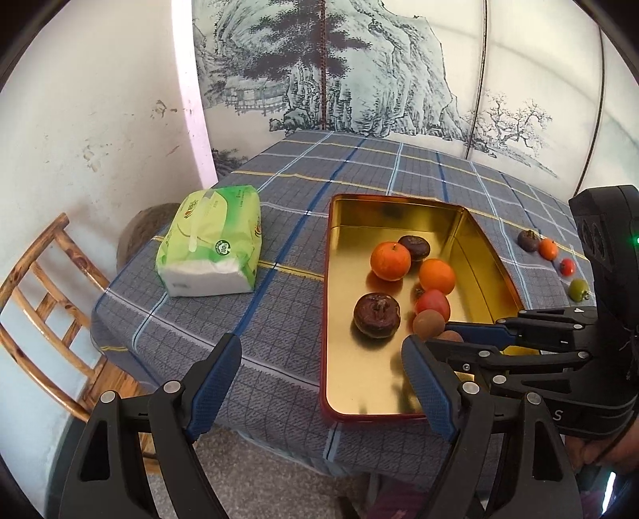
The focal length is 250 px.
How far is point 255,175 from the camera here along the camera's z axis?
0.431m

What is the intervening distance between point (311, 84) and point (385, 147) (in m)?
0.340

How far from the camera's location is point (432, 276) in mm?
217

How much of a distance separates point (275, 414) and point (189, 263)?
149 mm

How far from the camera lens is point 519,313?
0.140 meters

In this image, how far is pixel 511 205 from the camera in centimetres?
39.1

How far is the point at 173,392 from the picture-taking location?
66 millimetres

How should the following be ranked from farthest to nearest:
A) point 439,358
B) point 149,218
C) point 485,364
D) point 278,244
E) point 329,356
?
1. point 149,218
2. point 278,244
3. point 329,356
4. point 439,358
5. point 485,364

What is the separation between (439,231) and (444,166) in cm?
30.7

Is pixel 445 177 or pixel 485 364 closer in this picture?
pixel 485 364

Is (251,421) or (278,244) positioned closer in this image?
(251,421)

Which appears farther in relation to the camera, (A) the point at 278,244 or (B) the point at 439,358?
(A) the point at 278,244

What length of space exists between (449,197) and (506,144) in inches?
19.84

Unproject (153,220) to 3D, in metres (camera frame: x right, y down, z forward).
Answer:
(-0.611, -0.184, 0.738)

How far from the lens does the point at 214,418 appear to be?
0.072 m

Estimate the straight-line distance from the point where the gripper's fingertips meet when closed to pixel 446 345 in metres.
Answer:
0.081

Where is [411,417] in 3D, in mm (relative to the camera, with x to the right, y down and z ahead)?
(52, 84, 115)

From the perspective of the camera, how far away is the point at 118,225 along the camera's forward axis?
633mm

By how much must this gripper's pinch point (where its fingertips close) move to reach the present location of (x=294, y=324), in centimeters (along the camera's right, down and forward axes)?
(-2.3, 1.3, 8.4)

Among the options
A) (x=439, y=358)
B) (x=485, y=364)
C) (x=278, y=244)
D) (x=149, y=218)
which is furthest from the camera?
(x=149, y=218)

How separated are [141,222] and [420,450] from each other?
964mm

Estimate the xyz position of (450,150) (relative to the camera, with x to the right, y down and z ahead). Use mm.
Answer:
(432, -398, 660)

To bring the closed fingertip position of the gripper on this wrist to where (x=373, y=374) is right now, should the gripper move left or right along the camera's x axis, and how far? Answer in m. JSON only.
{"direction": "right", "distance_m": 0.042}

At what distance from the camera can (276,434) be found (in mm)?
149

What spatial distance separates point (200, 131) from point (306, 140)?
55.6cm

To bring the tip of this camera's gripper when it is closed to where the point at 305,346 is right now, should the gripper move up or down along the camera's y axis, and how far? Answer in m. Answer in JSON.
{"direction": "down", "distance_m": 0.029}

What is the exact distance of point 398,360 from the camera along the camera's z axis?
7.39 inches
